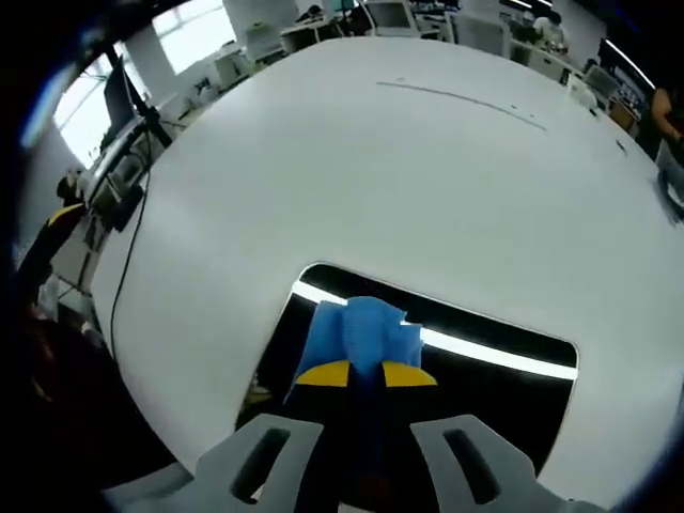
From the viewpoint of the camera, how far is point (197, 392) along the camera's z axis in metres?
0.130

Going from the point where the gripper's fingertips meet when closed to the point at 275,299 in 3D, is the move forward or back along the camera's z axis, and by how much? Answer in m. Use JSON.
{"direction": "forward", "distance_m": 0.029}

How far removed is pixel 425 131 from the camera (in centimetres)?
21.7

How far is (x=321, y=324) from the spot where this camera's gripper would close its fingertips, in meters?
0.037

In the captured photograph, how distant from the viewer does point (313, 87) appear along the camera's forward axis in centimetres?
31.8

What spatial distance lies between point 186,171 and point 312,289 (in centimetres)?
31.3

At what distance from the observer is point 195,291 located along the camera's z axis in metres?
0.169

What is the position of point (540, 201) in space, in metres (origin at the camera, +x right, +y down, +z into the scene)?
(0.184, -0.060, 0.163)

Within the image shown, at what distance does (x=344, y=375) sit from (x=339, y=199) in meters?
0.142

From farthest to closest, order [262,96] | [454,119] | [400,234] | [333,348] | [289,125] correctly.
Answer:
[262,96] > [289,125] > [454,119] > [400,234] > [333,348]

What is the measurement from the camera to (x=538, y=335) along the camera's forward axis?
11.4 cm

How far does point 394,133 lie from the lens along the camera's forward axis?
0.723 feet

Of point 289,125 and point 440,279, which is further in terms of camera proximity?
point 289,125

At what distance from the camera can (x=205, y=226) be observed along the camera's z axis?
7.89 inches

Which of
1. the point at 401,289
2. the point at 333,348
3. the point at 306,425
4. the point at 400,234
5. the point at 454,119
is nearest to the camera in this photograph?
the point at 306,425

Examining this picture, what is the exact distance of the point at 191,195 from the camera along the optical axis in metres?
0.231

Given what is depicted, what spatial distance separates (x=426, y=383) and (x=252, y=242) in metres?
0.170

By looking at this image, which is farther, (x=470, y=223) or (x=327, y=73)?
(x=327, y=73)

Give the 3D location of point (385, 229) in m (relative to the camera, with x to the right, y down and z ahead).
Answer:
(0.022, -0.025, 0.169)

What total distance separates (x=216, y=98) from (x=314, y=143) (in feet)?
14.410

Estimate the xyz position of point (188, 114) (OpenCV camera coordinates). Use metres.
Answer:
(-3.175, -2.790, 2.690)

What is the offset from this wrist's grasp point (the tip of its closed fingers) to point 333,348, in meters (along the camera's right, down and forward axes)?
(-0.023, -0.008, -0.012)

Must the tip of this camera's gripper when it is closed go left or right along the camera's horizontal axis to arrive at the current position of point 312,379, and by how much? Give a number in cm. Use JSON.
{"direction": "left", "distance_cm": 3.0}

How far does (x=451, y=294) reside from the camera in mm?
142

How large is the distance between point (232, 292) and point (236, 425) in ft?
0.353

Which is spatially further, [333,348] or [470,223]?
[470,223]

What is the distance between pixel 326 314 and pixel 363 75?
1.411ft
